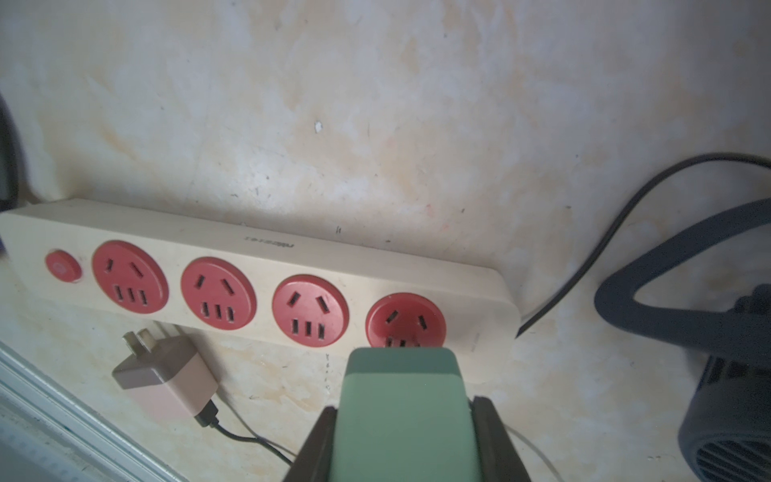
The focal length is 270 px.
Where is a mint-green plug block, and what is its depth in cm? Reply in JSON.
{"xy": [405, 436], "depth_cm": 7.1}
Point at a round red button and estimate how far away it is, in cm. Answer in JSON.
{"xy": [62, 265], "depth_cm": 13.4}
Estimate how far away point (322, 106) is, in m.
0.119
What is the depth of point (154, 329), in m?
0.189
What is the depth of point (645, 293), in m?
0.132
